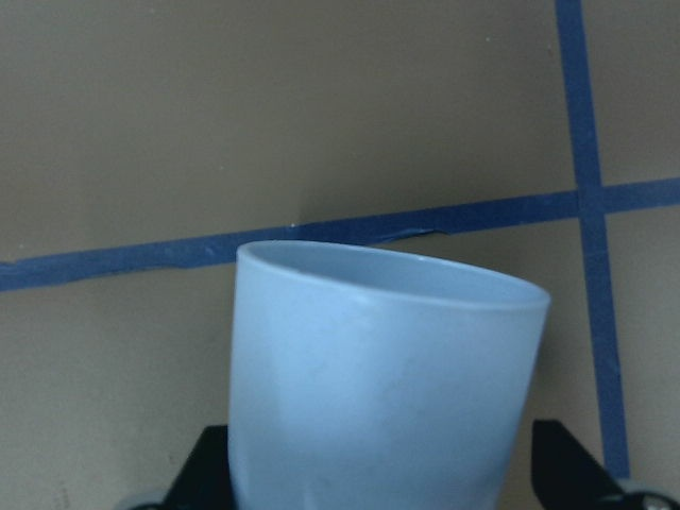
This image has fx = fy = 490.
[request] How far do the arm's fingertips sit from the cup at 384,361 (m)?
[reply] 0.067
